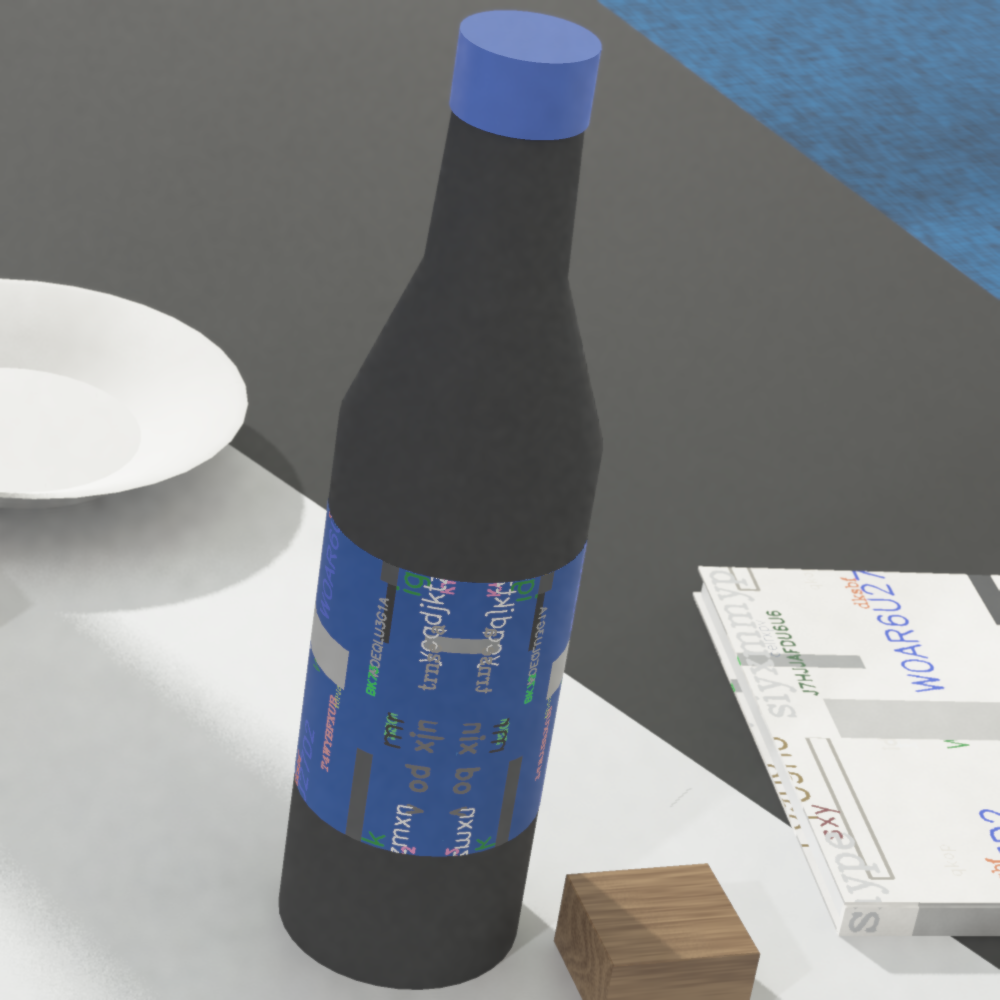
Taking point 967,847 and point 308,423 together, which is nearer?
point 967,847

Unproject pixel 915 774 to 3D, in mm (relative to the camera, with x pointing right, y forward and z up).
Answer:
(113, 768, -75)

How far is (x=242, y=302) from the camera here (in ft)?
3.242

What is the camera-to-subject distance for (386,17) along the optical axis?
49.62 inches

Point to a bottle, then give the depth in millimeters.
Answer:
(453, 545), 614 millimeters

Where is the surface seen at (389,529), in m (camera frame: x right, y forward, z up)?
(-0.024, 0.618, -0.006)

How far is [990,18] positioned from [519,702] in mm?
3130

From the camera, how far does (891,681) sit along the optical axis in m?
0.808

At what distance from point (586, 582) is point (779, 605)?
0.060 metres

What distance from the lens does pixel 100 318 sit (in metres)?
0.925

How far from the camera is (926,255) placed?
3.640 ft

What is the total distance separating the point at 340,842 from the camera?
2.166 ft

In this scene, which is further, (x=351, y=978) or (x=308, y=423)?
(x=308, y=423)

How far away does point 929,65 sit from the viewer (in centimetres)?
344.4

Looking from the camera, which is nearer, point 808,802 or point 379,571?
point 379,571

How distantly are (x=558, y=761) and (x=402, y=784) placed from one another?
128 millimetres

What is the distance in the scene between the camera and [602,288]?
1.040 meters

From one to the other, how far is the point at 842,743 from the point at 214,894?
0.610 feet
